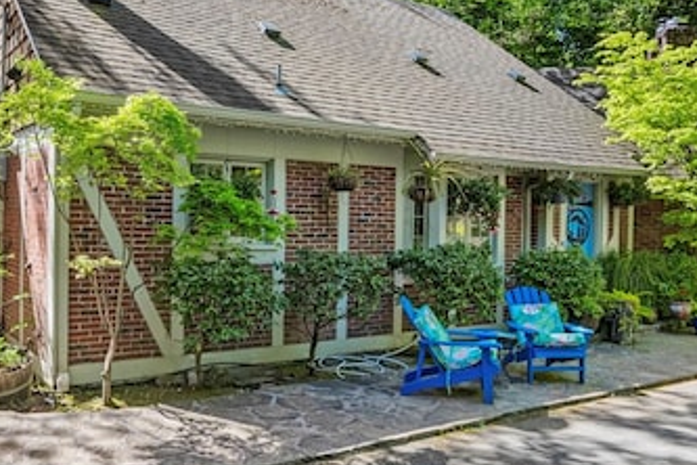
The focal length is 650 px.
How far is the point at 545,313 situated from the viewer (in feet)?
28.7

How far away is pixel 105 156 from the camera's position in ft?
18.1

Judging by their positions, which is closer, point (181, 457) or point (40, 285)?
point (181, 457)

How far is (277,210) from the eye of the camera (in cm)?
786

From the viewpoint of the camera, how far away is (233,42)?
29.7 feet

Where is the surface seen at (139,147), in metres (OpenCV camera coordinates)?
(-1.83, -0.74, 5.41)

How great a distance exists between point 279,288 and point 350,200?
1.70 metres

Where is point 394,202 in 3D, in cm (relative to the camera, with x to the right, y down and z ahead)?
(58, -43, 923)

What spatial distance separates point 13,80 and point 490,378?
6338mm

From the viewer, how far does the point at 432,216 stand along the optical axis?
9623mm

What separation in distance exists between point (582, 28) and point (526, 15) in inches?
84.9

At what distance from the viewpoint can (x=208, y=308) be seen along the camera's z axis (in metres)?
6.54

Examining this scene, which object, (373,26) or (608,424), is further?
(373,26)

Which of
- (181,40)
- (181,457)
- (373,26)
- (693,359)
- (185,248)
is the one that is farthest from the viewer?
(373,26)

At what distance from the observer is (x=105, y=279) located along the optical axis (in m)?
6.70

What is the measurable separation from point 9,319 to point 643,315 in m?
10.2

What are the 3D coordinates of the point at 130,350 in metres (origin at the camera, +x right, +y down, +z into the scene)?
(-2.38, 1.29, 6.80)

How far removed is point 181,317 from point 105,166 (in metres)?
2.31

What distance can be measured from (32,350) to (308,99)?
15.3 ft

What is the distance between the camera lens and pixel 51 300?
621 cm

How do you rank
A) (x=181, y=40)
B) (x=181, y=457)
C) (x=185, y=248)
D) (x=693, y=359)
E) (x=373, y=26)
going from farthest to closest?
(x=373, y=26)
(x=693, y=359)
(x=181, y=40)
(x=185, y=248)
(x=181, y=457)

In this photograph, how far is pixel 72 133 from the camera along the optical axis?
16.9ft
